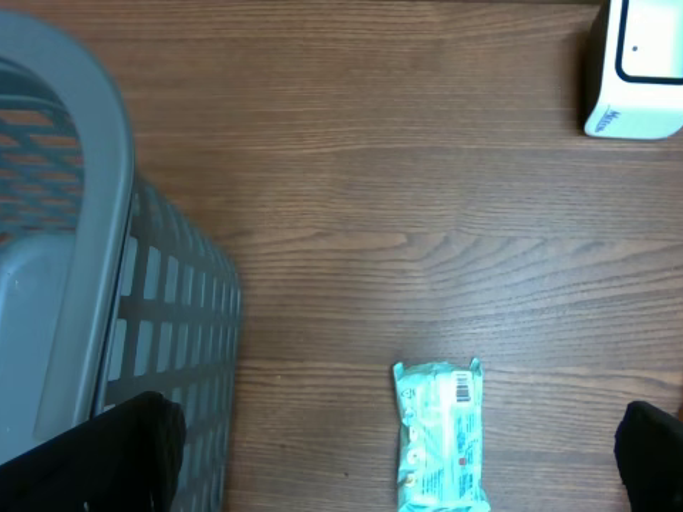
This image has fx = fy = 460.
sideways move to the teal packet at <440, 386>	right 3.8 cm
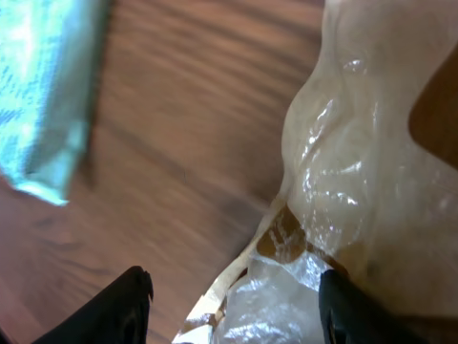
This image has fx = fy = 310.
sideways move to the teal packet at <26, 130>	left 10.0 cm
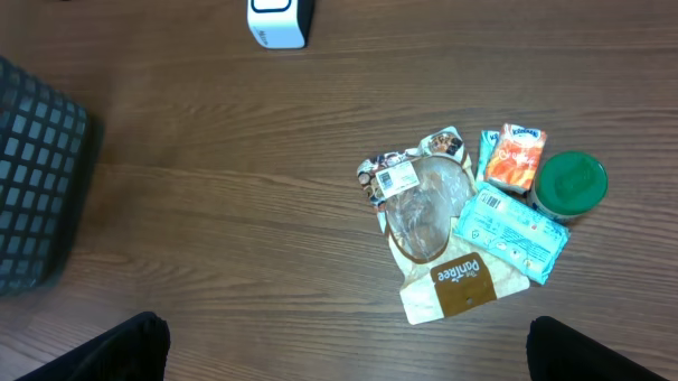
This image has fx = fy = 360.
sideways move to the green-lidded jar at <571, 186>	right 22.5 cm
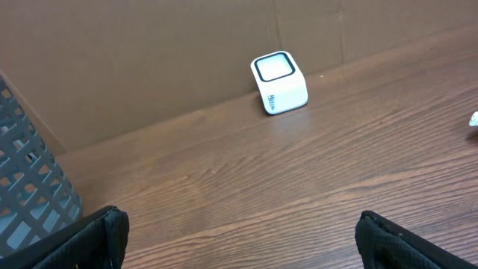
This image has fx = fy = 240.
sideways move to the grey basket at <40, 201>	left 23.0 cm
